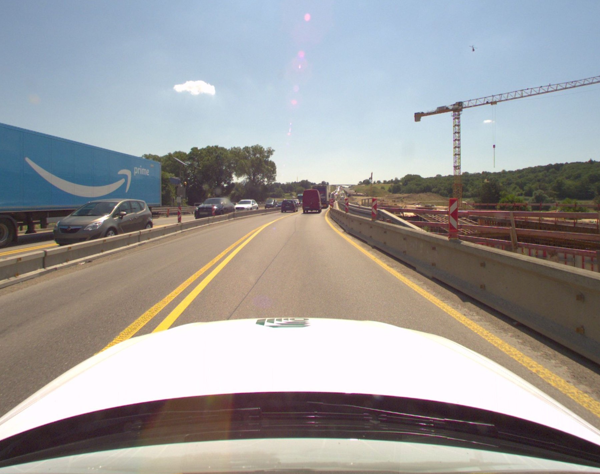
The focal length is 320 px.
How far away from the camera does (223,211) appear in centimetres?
1957

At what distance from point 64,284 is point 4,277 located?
1027 millimetres

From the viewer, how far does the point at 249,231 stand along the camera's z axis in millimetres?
15447

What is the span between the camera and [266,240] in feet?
38.8

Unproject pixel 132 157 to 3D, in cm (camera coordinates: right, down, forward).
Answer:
(-933, -432, 1702)

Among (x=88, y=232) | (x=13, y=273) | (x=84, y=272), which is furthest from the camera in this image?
(x=88, y=232)

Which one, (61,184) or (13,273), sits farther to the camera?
(61,184)

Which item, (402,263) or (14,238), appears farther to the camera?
(14,238)

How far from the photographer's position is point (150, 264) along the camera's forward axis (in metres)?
7.70

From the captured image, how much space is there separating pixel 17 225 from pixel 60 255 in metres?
5.68

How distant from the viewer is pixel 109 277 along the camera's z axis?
6.25 metres

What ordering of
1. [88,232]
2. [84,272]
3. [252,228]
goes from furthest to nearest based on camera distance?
[252,228] > [88,232] > [84,272]

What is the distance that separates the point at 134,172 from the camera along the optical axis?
17348 mm

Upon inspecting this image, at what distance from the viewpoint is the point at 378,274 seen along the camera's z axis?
670 cm

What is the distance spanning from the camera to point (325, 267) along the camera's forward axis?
7.24 m

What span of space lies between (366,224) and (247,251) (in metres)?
4.51

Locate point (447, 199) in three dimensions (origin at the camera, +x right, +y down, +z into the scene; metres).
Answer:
(2.51, -0.66, 5.67)

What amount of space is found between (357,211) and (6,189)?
14.1 meters

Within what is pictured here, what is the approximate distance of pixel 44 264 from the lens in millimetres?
6540

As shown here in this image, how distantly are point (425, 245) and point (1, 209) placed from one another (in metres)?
12.5

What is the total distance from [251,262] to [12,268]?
461 centimetres

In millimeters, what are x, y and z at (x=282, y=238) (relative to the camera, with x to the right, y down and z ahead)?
(-670, 29, 12521)

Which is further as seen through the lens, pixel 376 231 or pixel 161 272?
pixel 376 231
